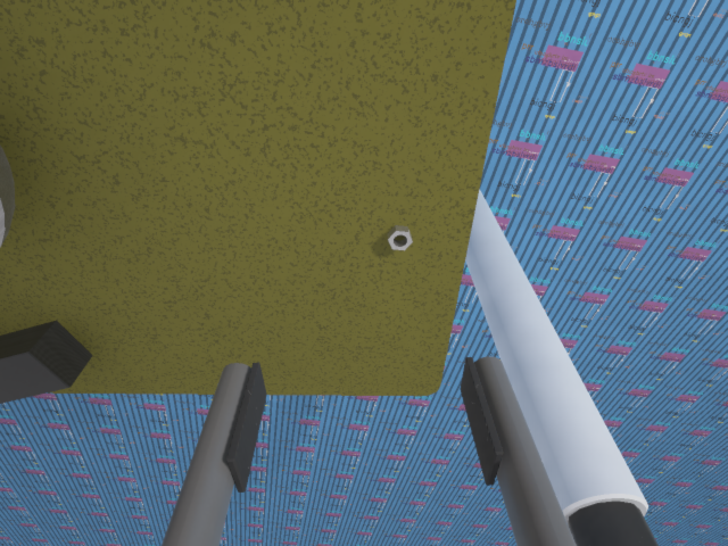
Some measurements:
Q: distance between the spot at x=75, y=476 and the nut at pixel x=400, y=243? 233.7 cm
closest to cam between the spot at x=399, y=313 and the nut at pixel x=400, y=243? the nut at pixel x=400, y=243
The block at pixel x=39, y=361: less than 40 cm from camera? yes
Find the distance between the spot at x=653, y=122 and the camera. 93.9 cm
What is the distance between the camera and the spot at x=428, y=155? 21.6 cm
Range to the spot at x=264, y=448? 175.3 cm
